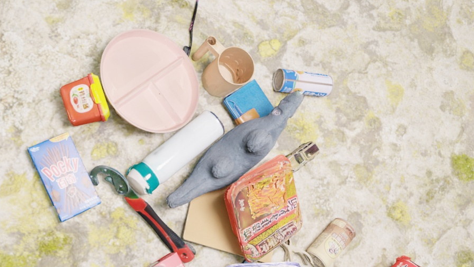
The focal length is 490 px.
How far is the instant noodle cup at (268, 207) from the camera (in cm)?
99.8
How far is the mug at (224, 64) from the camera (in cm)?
104.8
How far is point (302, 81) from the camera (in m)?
1.109
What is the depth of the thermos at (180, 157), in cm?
100.5
